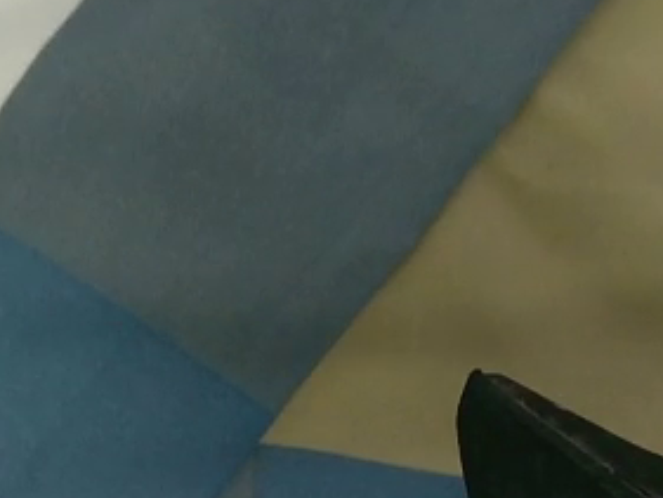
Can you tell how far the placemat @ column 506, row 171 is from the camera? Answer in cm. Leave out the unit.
22.9
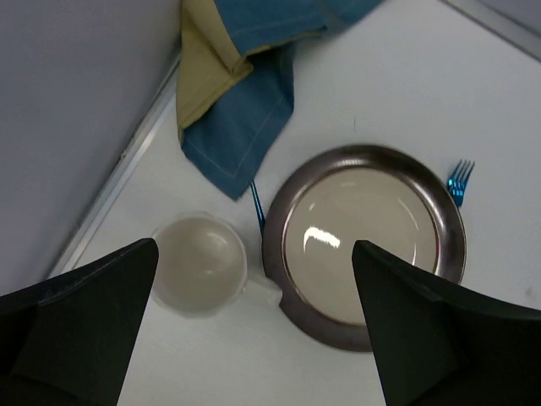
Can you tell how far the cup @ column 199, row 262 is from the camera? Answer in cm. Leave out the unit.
28.1
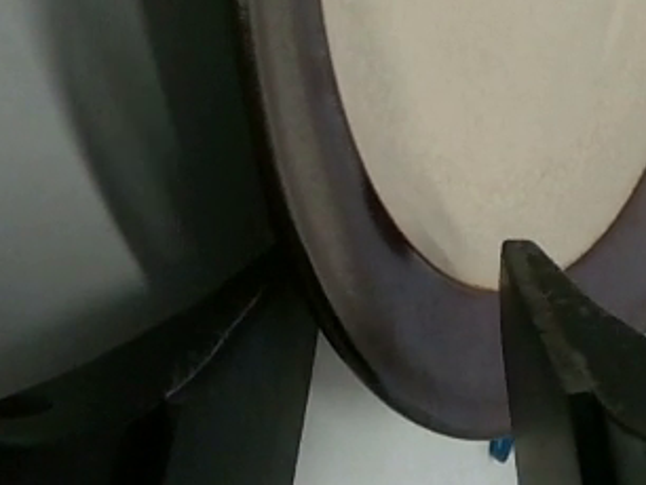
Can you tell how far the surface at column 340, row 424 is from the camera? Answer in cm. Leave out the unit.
17.6
